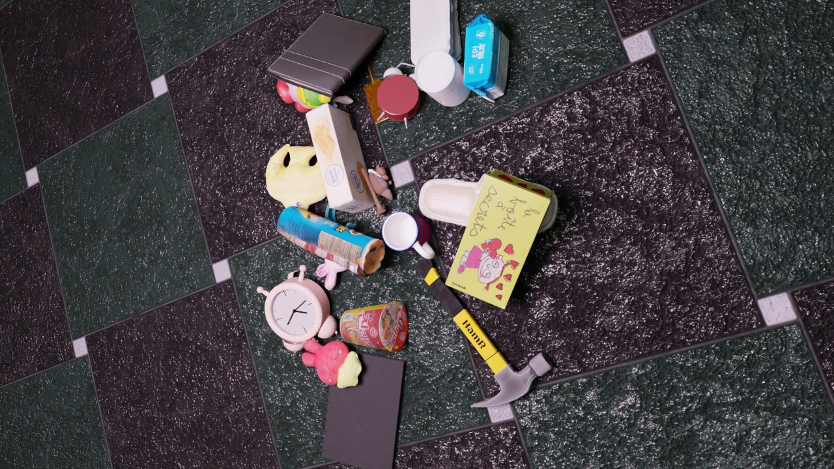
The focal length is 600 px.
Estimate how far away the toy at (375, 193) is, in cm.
121.8
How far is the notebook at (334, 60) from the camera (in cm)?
122.5
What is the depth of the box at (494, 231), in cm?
106.4
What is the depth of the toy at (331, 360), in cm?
122.0
